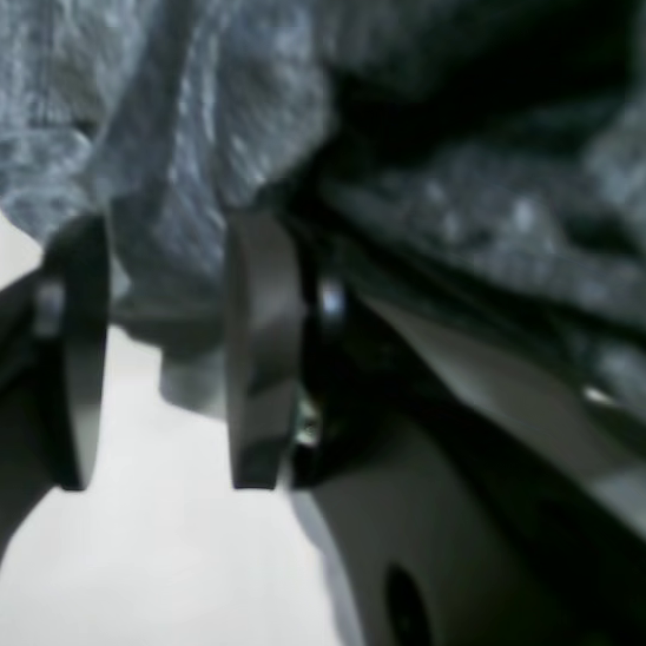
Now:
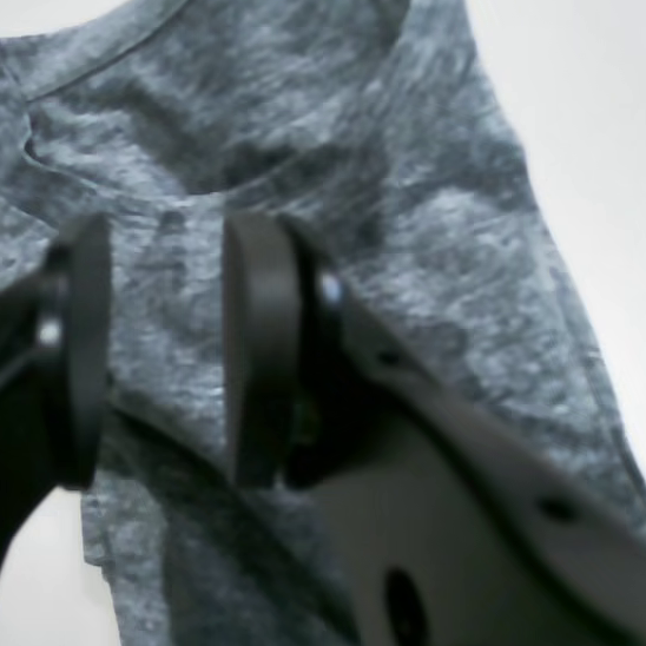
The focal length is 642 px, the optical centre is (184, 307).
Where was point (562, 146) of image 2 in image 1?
out of view
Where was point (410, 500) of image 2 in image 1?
on the gripper
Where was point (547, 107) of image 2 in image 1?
out of view
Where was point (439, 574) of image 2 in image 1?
on the gripper
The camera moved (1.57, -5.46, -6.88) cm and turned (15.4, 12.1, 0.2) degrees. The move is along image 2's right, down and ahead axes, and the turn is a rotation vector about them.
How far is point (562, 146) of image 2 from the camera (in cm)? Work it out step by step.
Same point in image 1: out of view, so can't triangulate
Estimated depth ~ 17.1 cm
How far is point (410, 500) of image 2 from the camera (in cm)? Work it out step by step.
Same point in image 1: it moves with the camera, so can't triangulate
Estimated depth ~ 7.4 cm
